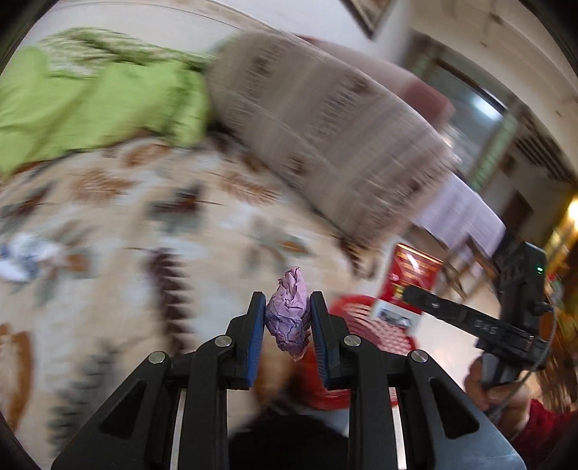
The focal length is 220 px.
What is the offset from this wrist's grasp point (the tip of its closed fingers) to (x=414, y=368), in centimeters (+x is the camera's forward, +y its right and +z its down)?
(-7.2, 4.4, 0.9)

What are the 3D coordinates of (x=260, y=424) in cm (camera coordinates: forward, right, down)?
(18.1, -3.0, 20.0)

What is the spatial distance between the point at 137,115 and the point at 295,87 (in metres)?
0.436

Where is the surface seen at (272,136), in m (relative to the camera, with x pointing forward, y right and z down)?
(0.550, -0.042, -0.281)

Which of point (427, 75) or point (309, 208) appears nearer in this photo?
point (309, 208)

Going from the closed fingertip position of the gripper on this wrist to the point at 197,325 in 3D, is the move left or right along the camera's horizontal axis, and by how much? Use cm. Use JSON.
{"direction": "left", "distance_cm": 10.3}

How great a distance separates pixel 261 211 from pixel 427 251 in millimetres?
2001

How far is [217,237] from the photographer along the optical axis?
0.351m

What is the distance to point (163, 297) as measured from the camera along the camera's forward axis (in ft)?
0.762

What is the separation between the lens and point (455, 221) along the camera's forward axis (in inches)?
58.49

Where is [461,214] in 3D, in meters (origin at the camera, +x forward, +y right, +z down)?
(1.431, 1.443, -0.222)

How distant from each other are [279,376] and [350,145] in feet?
1.468

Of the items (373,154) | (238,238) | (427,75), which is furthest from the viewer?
(427,75)

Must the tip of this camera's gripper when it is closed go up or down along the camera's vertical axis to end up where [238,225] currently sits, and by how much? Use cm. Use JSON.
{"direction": "up", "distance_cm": 6.2}

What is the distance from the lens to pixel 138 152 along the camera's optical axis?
0.446m

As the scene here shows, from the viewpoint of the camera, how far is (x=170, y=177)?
41.4 centimetres

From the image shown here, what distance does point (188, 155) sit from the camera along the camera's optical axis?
51.9 centimetres

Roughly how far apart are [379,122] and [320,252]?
0.305 metres

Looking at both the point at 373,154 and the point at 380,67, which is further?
the point at 380,67

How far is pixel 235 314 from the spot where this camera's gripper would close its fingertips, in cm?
15.5

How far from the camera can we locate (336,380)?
0.065 meters

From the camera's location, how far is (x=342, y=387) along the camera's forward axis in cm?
6.7

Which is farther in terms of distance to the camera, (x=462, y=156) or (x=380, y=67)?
(x=462, y=156)

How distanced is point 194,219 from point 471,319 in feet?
1.316

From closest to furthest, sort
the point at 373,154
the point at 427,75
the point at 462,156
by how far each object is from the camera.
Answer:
the point at 373,154 < the point at 427,75 < the point at 462,156

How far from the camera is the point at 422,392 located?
0.156 ft

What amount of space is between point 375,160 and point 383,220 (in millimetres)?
127
